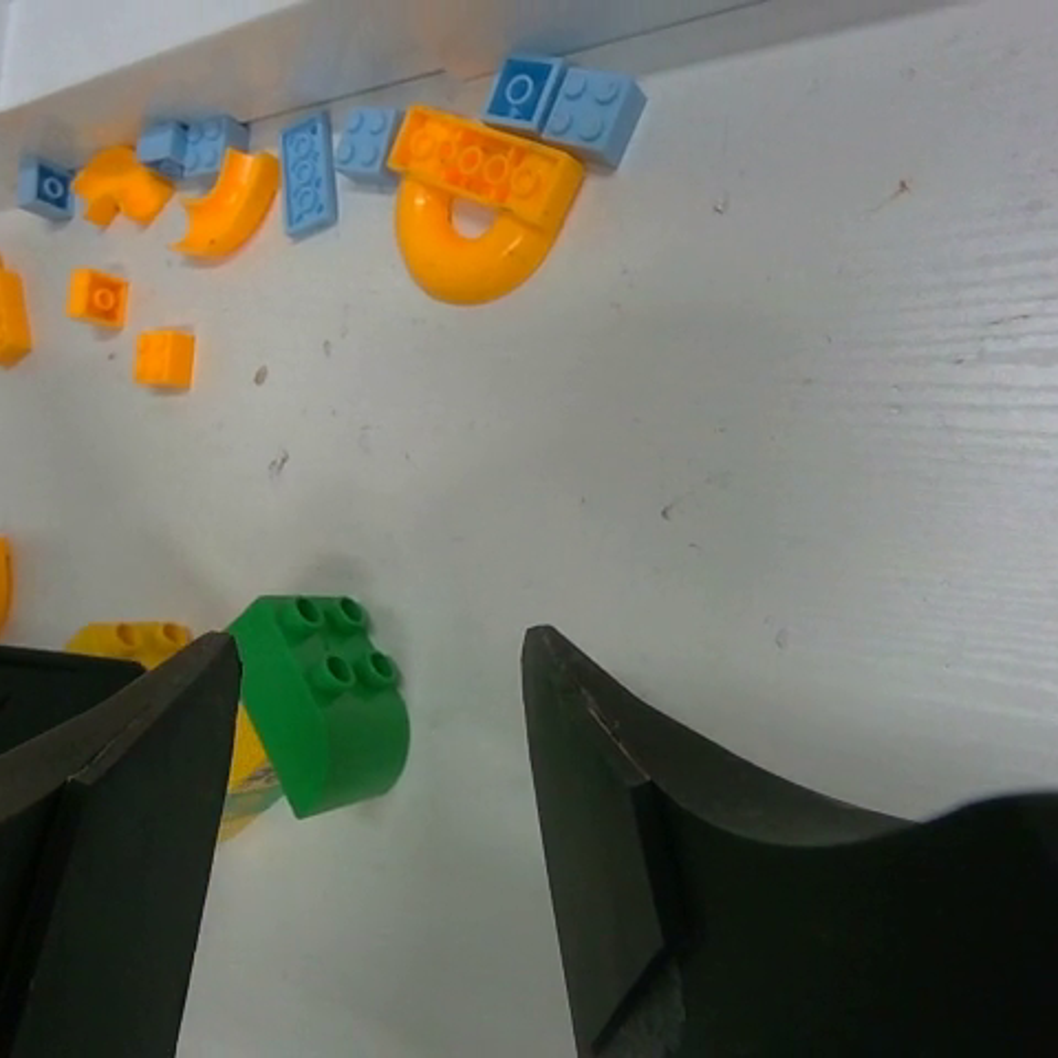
Edge to edge, the green end brick spans 3.7 cm.
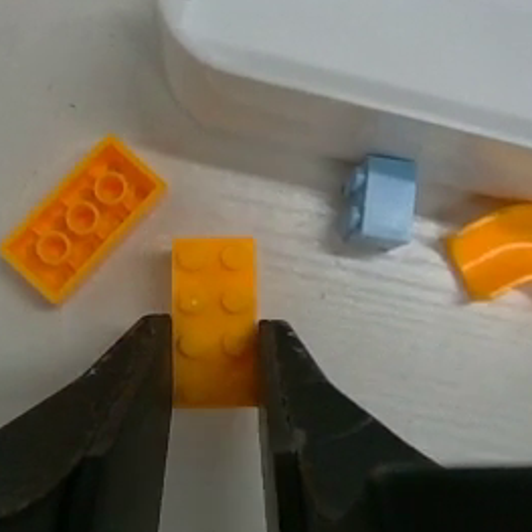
Edge to edge, the small orange brick at x=215, y=310 spans 1.6 cm.
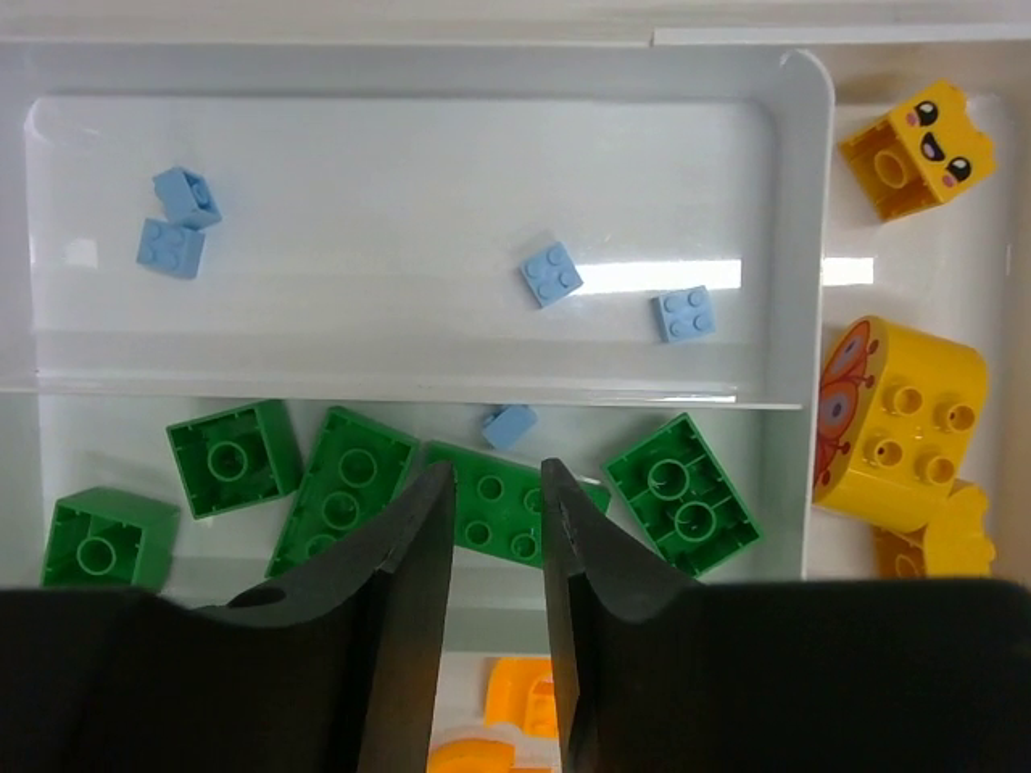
Edge to edge, the stray light blue brick spans 1.7 cm.
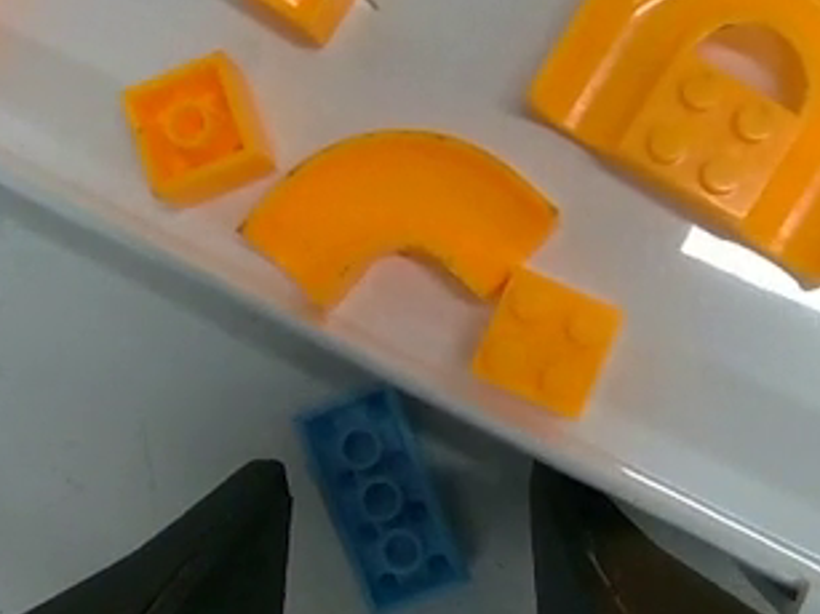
Edge to edge, the blue brick spans 1.6 cm.
